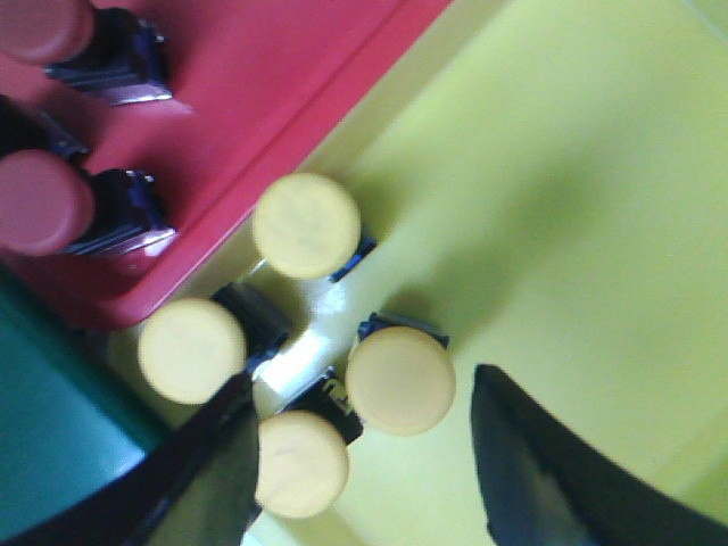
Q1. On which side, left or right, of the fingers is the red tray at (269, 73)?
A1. Left!

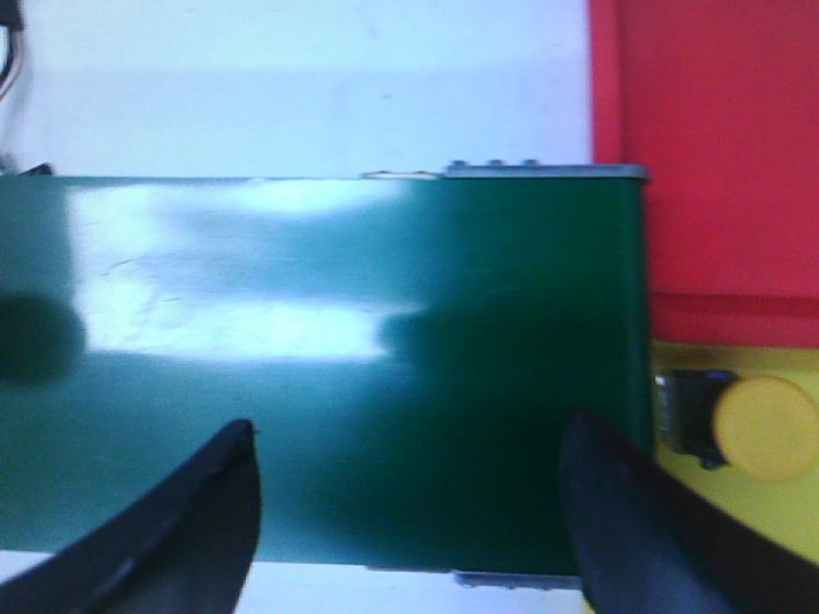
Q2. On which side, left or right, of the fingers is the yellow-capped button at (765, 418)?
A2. Right!

